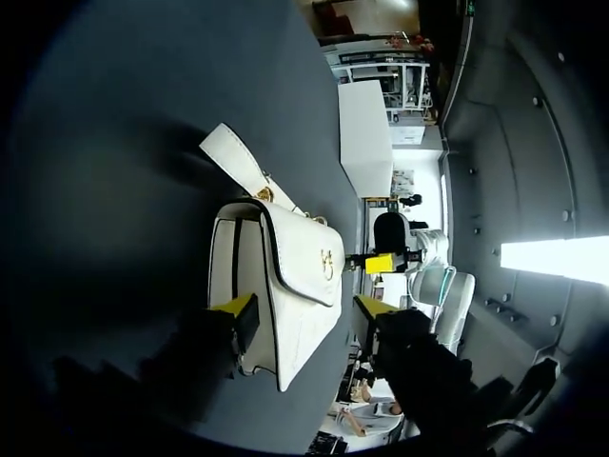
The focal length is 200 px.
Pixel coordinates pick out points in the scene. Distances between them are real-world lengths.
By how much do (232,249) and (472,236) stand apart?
18.307ft

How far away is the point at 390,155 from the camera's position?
0.490 metres

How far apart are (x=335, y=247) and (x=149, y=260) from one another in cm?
20.7

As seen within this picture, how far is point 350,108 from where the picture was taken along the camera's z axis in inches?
21.58

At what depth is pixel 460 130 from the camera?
3492 mm

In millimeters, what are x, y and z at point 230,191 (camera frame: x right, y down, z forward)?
(-63, -30, 163)

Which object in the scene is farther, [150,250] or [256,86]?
[256,86]

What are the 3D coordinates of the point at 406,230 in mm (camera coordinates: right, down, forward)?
(192, 7, 343)

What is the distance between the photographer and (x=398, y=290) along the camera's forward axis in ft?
15.052

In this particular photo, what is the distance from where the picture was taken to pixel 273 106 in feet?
0.716

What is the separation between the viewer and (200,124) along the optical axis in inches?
4.88

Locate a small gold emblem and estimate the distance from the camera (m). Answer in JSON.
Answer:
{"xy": [326, 264], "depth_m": 0.208}

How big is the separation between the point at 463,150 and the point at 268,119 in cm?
573.5

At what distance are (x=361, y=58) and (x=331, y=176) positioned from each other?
10.831 ft

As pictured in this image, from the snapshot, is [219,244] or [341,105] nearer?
[219,244]

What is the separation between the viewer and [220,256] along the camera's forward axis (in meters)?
0.137

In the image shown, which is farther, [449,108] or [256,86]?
[449,108]

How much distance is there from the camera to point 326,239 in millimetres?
223
